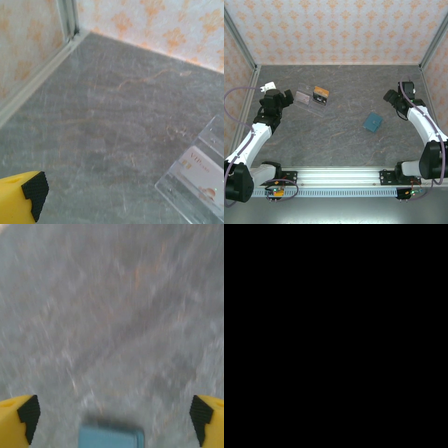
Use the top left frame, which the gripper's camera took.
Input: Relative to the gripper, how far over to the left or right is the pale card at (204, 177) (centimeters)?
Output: 9.0 centimeters right.
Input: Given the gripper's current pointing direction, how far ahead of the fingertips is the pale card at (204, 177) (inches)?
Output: 4.4 inches.
